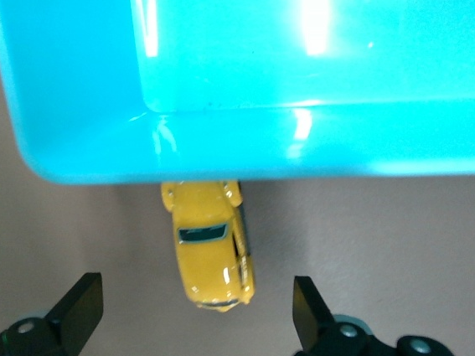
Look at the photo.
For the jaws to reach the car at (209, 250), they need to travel 0.5 cm right, 1.4 cm up and 2.6 cm forward.
